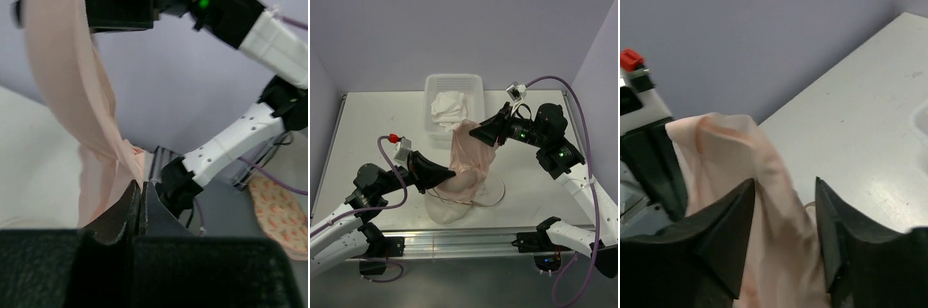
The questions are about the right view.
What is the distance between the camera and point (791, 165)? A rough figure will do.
approx. 67 centimetres

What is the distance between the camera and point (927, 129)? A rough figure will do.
approx. 44 centimetres

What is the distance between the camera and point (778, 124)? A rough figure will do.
approx. 79 centimetres

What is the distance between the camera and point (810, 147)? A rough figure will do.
approx. 67 centimetres

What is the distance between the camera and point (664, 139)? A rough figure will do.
approx. 26 centimetres

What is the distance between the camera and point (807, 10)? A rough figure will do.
approx. 71 centimetres

